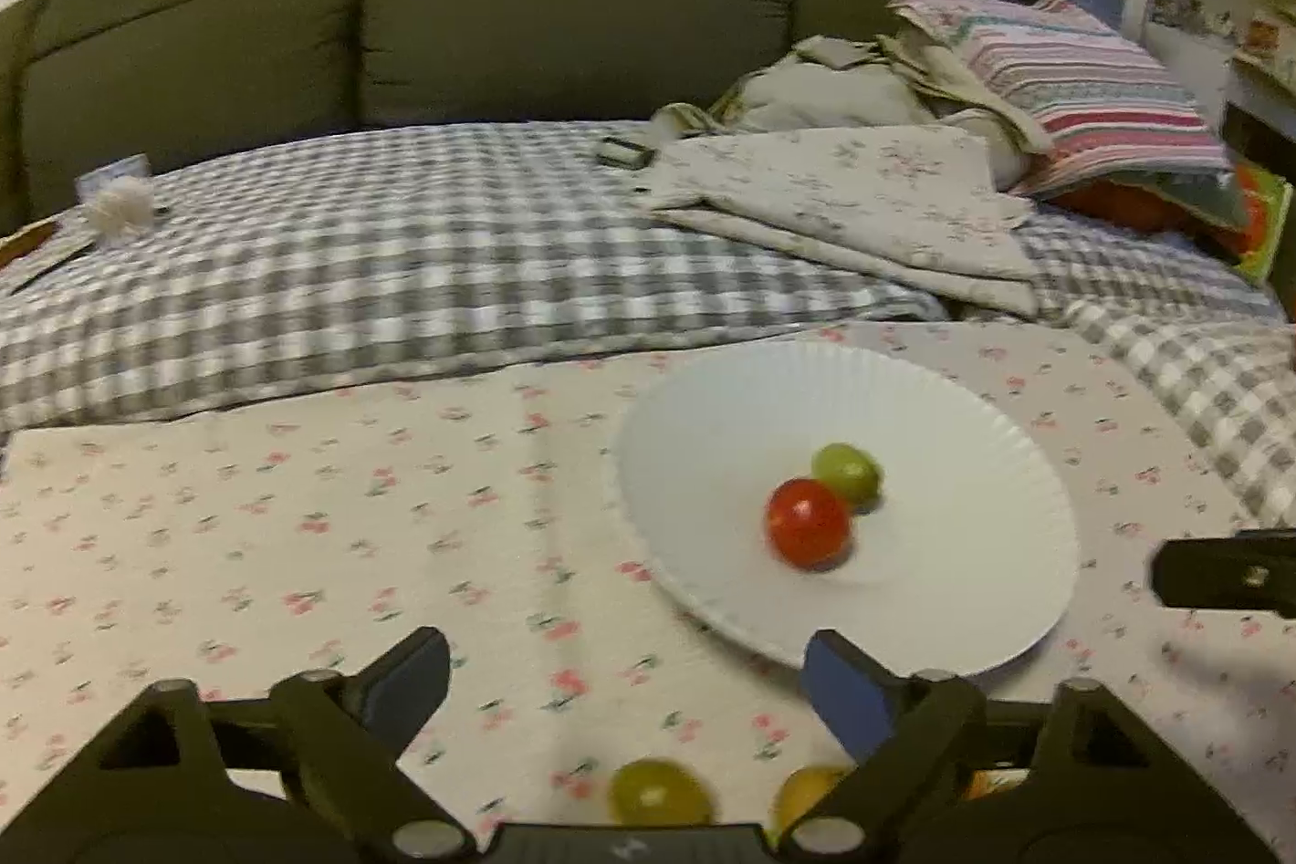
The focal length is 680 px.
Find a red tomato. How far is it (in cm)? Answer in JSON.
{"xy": [806, 514], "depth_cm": 27.8}
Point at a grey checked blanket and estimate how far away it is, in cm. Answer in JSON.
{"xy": [380, 255], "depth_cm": 40.7}
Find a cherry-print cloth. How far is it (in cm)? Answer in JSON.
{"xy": [233, 551], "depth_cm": 29.5}
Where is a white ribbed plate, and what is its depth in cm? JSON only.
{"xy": [963, 567], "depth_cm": 27.4}
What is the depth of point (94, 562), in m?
0.282
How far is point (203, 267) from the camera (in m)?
0.391
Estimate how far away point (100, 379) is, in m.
0.354
